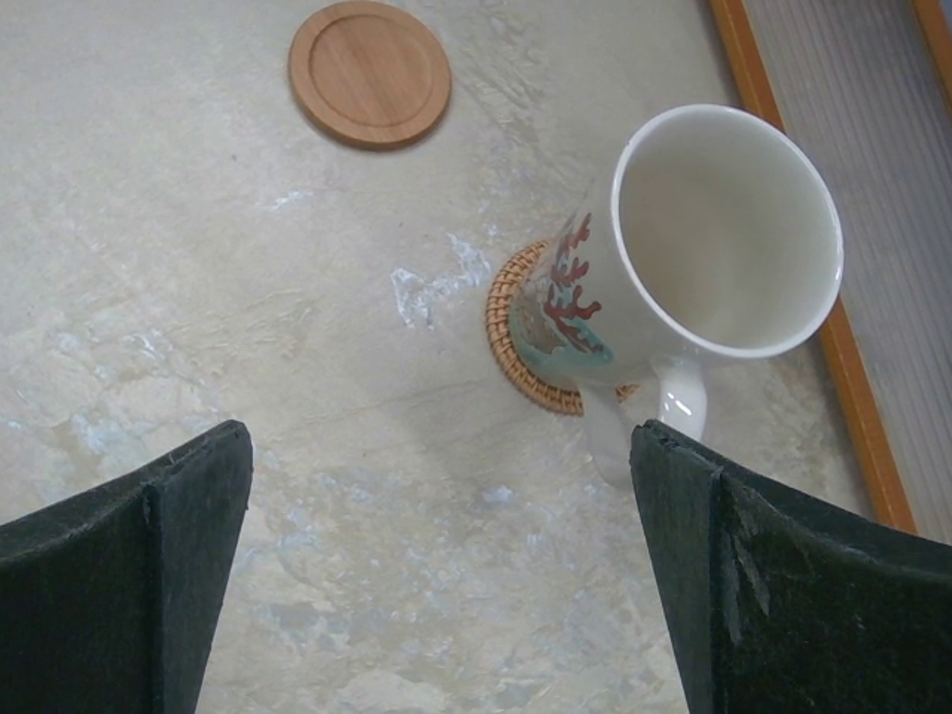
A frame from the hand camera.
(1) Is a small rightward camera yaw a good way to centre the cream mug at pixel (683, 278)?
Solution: yes
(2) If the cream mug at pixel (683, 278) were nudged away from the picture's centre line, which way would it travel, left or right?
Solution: right
